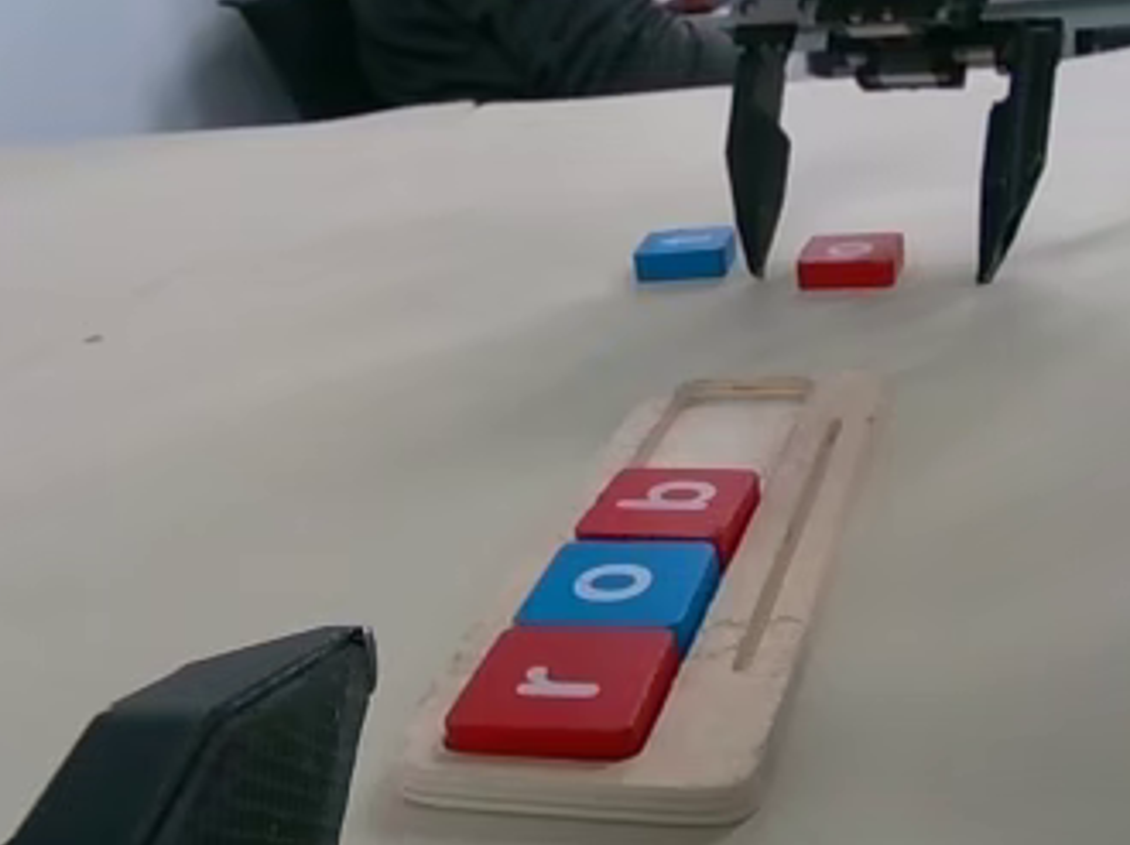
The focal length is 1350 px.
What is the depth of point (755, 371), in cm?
34.4
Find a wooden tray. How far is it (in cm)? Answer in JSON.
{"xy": [789, 429], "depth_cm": 29.5}
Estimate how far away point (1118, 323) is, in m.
0.345
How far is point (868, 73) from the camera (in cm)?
39.4
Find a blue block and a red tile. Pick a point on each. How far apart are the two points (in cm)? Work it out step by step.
Blue block: at (600, 583), depth ≈ 23.1 cm
Red tile: at (563, 692), depth ≈ 20.2 cm
Difference across the image ≈ 1.7 cm
Depth difference = 23.1 − 20.2 = 2.9 cm
Distance = √(difference across the image² + depth difference²) = √(1.7² + 2.9²) = 3.4 cm
